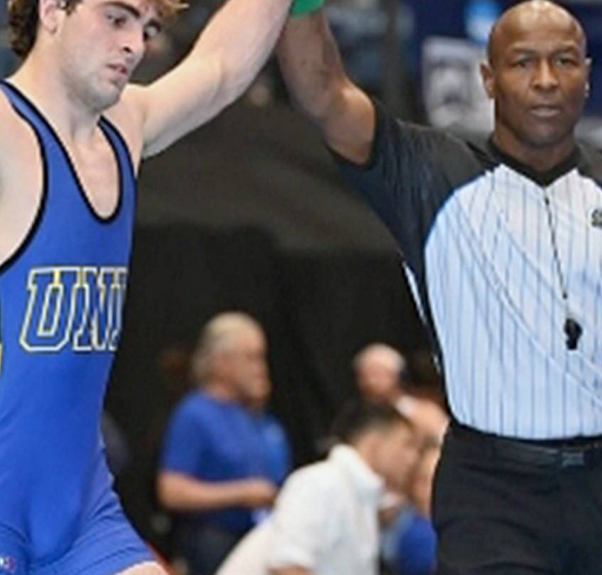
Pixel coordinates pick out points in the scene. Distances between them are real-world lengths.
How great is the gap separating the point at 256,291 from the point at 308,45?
6.25 metres

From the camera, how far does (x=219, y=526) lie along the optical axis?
10804 mm

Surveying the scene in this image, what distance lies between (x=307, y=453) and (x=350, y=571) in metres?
3.05

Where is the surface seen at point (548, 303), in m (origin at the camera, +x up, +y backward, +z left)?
(-0.04, -6.36, -0.57)

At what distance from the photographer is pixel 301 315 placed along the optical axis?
41.7 ft

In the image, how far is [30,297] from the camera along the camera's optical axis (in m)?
5.53

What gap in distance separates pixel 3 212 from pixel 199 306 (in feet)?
22.5

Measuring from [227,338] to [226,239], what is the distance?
1663mm

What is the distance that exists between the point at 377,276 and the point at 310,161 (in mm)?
637

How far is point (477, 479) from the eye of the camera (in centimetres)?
632

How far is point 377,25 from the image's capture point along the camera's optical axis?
13.3 meters

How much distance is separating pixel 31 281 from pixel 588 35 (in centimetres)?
852

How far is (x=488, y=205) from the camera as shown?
6.42 m

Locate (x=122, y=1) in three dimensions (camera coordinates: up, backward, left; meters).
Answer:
(0.60, -5.68, 0.37)

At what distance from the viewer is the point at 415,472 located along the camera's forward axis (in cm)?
1030

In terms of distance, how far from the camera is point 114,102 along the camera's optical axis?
571 cm

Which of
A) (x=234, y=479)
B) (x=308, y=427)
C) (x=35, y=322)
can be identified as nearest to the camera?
(x=35, y=322)

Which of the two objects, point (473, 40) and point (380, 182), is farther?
point (473, 40)

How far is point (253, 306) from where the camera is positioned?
12572 millimetres

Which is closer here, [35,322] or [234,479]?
[35,322]

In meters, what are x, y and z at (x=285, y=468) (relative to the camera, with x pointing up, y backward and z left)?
(-0.76, -11.50, 0.07)

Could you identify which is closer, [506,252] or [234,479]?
[506,252]

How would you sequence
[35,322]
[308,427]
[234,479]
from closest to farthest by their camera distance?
[35,322], [234,479], [308,427]
